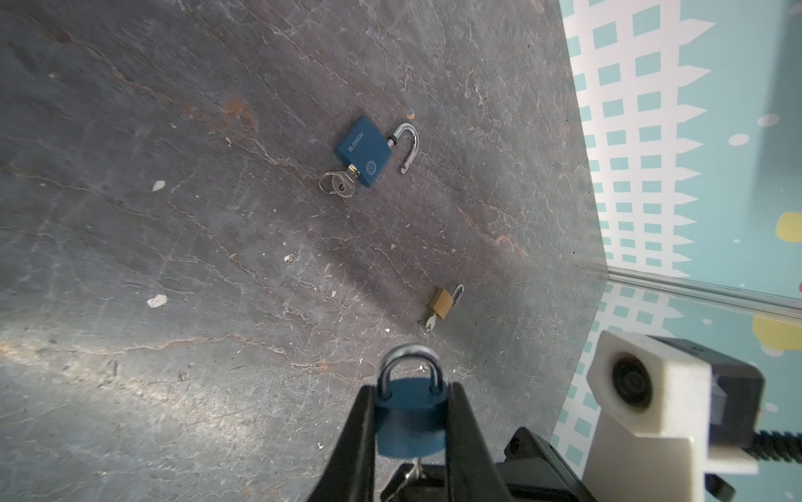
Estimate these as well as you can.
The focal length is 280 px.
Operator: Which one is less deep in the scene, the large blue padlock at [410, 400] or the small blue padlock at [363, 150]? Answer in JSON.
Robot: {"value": "large blue padlock"}
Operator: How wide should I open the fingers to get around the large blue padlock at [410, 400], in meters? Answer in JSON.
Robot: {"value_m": 0.021}
